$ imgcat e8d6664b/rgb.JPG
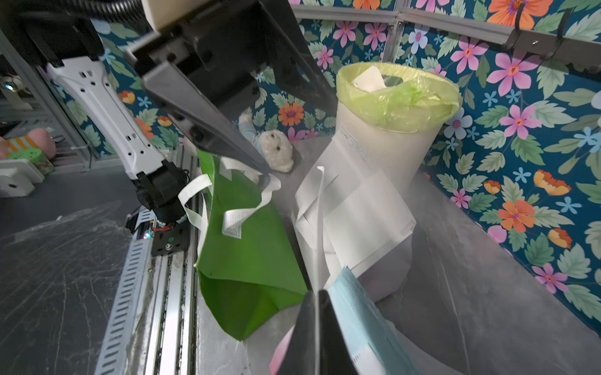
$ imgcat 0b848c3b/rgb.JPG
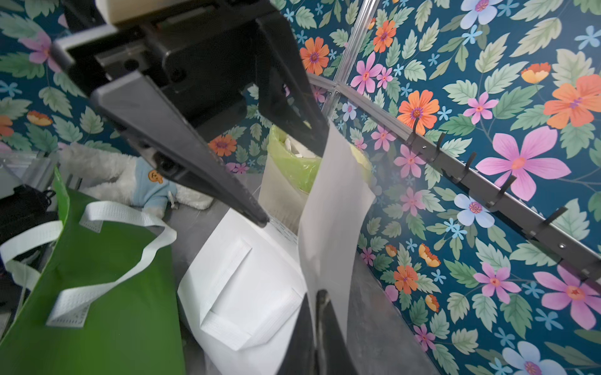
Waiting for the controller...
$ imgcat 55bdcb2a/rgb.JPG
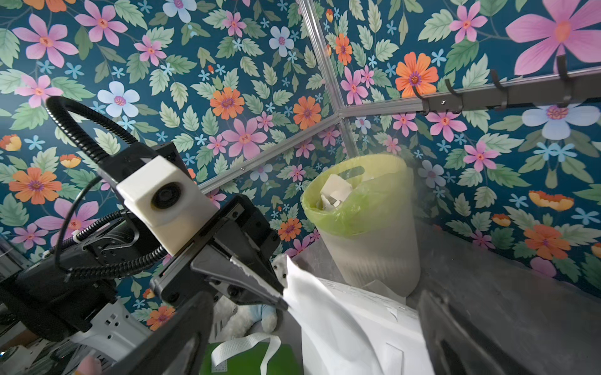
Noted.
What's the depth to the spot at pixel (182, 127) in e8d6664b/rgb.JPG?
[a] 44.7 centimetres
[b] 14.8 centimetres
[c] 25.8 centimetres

[b] 14.8 centimetres

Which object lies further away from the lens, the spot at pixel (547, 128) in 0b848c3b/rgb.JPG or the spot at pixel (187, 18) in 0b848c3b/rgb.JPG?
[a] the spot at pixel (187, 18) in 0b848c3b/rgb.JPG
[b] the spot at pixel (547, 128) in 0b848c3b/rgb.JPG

[b] the spot at pixel (547, 128) in 0b848c3b/rgb.JPG

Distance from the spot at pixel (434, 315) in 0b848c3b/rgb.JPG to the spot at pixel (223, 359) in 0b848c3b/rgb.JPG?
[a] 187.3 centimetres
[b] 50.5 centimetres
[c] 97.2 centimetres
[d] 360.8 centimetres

[b] 50.5 centimetres

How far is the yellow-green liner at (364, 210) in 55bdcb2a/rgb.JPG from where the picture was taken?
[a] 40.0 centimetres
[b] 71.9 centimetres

[a] 40.0 centimetres

